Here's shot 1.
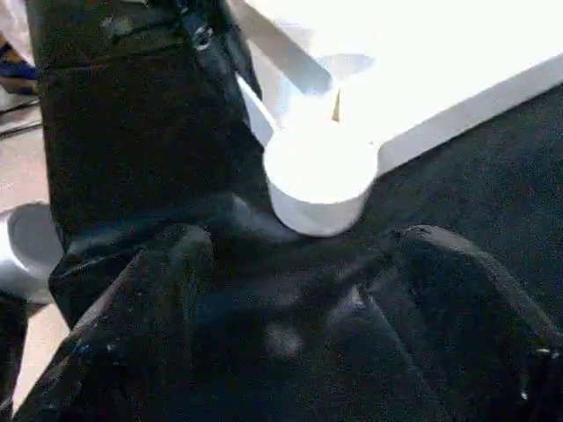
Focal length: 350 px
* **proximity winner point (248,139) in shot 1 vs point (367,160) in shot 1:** point (367,160) in shot 1
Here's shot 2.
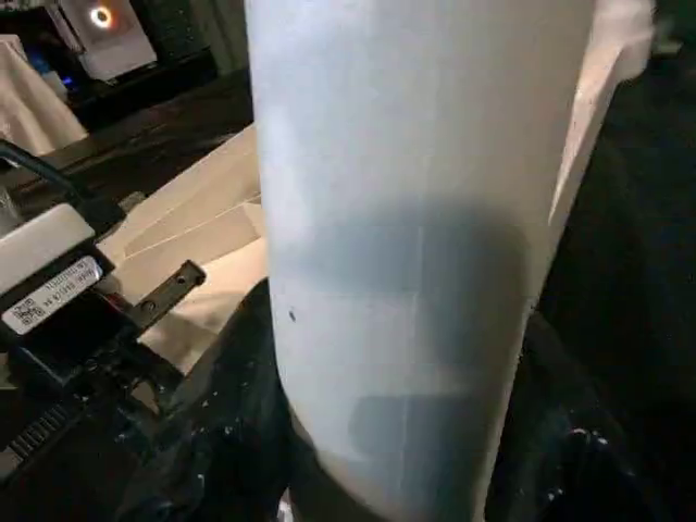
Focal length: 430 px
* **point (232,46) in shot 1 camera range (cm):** 20.9
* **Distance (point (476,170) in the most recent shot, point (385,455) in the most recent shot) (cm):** 4.8
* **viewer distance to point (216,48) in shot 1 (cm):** 20.7
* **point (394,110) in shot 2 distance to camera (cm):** 4.8
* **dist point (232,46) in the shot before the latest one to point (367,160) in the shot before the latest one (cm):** 11.5
